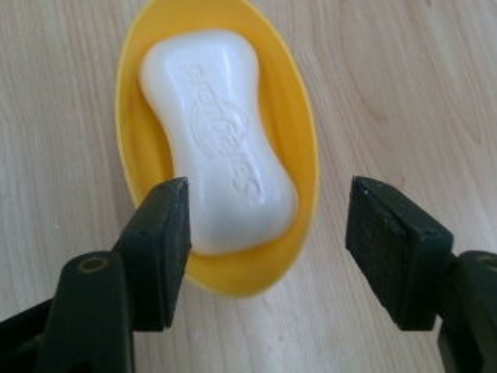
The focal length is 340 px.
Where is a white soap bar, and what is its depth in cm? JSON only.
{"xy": [199, 73], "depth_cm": 13.1}
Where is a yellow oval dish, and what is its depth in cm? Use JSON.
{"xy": [238, 274], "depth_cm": 12.7}
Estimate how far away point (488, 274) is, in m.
0.061
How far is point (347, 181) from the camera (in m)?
0.195
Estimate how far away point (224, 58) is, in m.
0.134
